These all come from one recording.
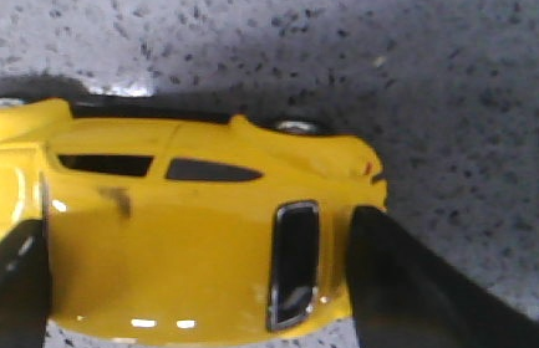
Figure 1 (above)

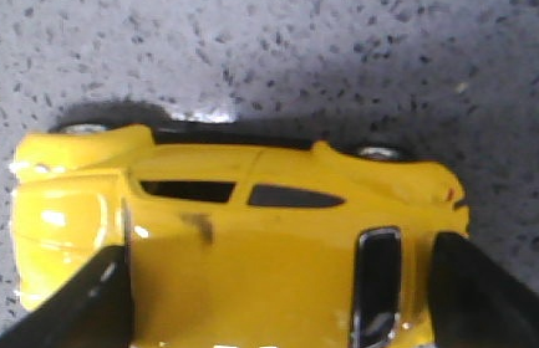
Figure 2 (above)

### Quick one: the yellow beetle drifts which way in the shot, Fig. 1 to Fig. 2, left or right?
right

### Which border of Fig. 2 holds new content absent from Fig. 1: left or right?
left

